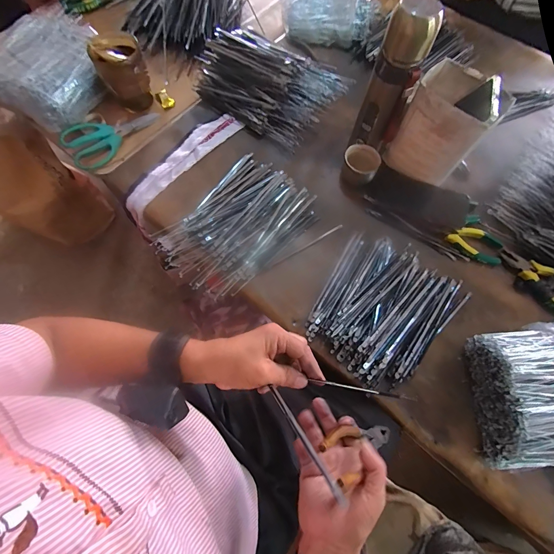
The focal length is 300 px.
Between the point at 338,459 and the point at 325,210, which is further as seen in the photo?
the point at 325,210

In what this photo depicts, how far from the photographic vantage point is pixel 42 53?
564 millimetres

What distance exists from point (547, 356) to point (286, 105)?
57.6 centimetres

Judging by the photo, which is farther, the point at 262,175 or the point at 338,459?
the point at 262,175

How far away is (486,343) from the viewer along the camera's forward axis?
41.1cm

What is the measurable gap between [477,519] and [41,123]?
1.60 meters

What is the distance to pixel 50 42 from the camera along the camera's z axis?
57.1 cm

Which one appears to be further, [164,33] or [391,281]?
[164,33]

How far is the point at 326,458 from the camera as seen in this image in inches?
13.80

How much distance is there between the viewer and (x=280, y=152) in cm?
59.4

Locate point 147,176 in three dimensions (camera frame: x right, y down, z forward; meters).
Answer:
(-0.238, -0.186, 0.551)

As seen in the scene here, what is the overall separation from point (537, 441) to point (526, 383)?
6.8 cm

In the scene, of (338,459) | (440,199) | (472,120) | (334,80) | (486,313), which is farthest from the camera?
(334,80)

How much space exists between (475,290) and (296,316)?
0.30 m

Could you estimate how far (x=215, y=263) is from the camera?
48.7 cm

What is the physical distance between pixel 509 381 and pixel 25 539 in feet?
1.58

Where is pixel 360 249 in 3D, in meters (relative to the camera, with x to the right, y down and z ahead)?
(0.143, -0.046, 0.511)

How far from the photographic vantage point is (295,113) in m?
0.58

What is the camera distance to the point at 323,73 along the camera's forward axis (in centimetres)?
61.7

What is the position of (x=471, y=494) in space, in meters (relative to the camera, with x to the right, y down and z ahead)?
(0.694, 0.779, 1.070)

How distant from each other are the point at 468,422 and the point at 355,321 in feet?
0.72

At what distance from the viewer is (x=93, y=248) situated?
3.929 ft

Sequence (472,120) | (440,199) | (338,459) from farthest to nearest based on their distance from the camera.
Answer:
(440,199), (472,120), (338,459)
